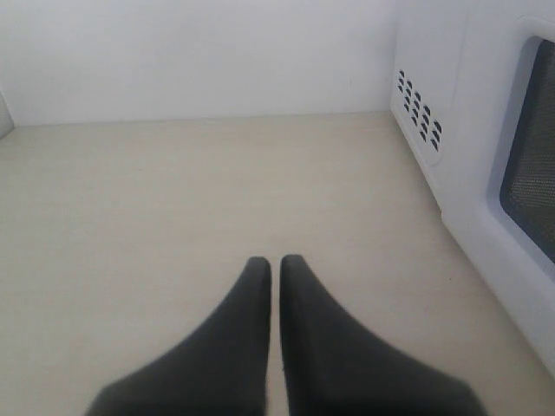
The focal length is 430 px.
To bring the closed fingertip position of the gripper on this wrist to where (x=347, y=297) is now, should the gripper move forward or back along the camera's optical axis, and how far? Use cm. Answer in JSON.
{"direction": "forward", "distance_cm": 21.0}

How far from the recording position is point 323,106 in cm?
64.1

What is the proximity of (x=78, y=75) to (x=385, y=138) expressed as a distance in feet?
1.447

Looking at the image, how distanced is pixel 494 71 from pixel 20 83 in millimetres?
615

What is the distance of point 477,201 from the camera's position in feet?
1.120

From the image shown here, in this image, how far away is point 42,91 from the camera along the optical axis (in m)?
0.627

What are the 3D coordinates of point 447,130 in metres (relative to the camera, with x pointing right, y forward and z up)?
(0.154, 0.385, 0.053)

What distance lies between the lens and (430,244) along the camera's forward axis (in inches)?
14.97

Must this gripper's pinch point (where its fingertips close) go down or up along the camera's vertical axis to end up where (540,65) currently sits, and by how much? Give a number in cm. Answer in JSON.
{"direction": "up", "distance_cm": 10.8}

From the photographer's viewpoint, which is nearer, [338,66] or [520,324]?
[520,324]

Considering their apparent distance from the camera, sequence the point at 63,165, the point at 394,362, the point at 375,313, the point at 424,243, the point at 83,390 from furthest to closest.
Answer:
1. the point at 63,165
2. the point at 424,243
3. the point at 375,313
4. the point at 83,390
5. the point at 394,362

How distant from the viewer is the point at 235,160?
0.535 meters

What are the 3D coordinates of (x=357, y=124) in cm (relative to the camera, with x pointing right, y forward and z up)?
(11.9, 61.7, 9.3)

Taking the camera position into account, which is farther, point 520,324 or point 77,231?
point 77,231

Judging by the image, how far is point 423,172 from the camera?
0.448 meters

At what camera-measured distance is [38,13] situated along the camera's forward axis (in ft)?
1.868

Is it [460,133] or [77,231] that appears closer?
[460,133]

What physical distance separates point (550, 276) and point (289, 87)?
0.443 metres

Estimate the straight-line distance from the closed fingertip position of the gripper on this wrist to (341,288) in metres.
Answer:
0.230

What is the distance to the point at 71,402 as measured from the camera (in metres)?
0.266

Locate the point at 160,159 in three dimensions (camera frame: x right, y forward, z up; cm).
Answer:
(-14.7, 54.9, 3.8)

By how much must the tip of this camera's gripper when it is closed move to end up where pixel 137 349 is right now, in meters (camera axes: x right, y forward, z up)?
(-0.097, 0.178, -0.079)

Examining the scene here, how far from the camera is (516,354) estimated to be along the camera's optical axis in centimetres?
28.2

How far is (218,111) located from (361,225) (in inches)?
13.00

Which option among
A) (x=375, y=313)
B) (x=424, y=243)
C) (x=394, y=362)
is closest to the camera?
(x=394, y=362)

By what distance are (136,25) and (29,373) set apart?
1.480 feet
